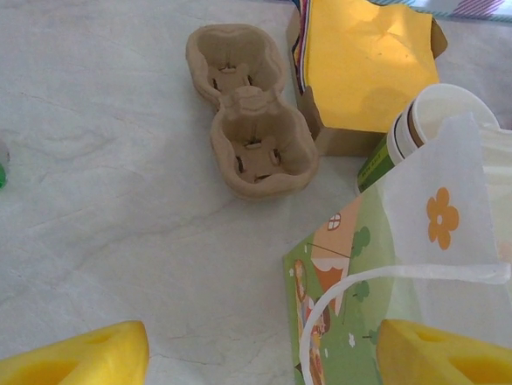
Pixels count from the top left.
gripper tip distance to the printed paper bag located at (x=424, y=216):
10.4 cm
